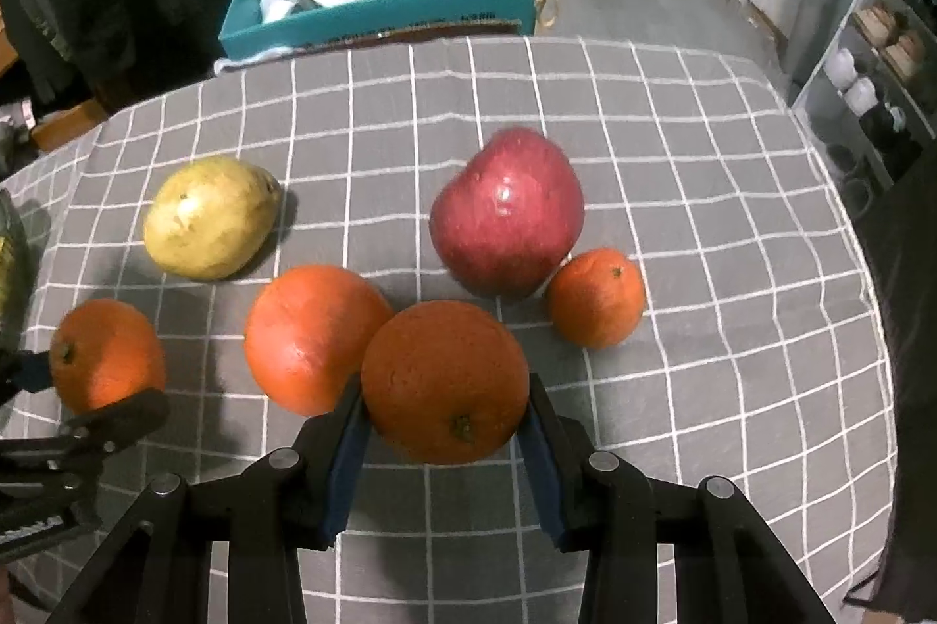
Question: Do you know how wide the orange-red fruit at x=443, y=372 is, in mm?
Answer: 42 mm, roughly.

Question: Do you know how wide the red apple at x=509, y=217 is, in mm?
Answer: 70 mm, roughly.

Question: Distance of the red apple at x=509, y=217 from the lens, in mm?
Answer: I'd say 152 mm.

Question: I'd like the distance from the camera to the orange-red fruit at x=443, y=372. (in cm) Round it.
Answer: 9 cm, roughly.

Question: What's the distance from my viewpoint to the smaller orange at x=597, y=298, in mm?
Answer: About 159 mm from the camera.

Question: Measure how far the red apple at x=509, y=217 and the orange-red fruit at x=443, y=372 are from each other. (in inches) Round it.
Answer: It's about 3 in.

